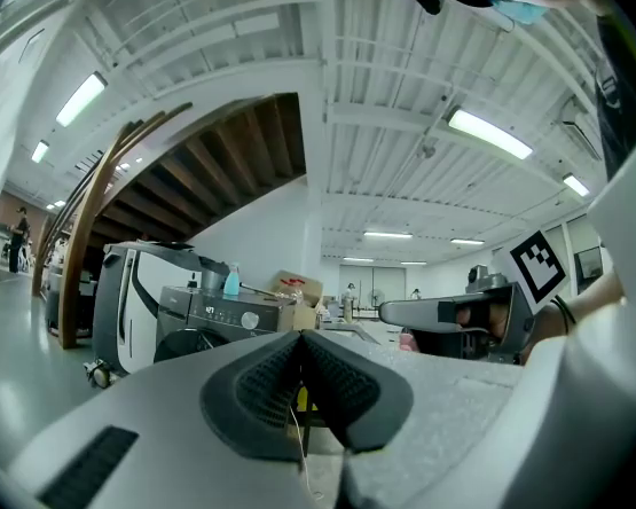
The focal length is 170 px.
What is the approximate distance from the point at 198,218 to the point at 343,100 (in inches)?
84.80

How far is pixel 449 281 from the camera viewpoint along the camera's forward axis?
17.844ft

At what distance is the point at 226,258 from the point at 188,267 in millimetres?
1081

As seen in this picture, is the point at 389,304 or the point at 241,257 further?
the point at 241,257

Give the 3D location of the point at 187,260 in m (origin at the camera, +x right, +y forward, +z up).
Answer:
(-0.898, 1.010, -0.057)

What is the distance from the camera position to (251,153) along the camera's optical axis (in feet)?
5.148

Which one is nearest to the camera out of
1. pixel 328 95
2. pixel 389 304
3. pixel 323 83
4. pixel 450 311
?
pixel 450 311

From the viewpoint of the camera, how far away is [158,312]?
2.000 feet

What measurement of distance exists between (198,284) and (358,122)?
6.502 feet

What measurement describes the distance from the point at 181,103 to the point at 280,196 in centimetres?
158.6

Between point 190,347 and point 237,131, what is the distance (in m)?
1.695

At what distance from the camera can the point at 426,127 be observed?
130.9 centimetres

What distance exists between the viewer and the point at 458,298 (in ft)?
0.417

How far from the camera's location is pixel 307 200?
231.3 cm

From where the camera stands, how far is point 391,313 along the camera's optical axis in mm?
165

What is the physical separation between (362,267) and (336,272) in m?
0.994

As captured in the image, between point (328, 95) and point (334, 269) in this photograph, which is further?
point (334, 269)

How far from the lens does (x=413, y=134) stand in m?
1.587

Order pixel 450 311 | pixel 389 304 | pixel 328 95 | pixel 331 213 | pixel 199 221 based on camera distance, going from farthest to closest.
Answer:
pixel 331 213 → pixel 199 221 → pixel 328 95 → pixel 389 304 → pixel 450 311

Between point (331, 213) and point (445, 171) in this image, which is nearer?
point (445, 171)

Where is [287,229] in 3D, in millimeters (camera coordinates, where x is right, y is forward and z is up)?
(-400, 2203, 320)

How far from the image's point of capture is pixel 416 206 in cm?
304.0

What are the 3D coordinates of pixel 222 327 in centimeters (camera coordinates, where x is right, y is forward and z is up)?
(-36.5, 59.7, -29.2)
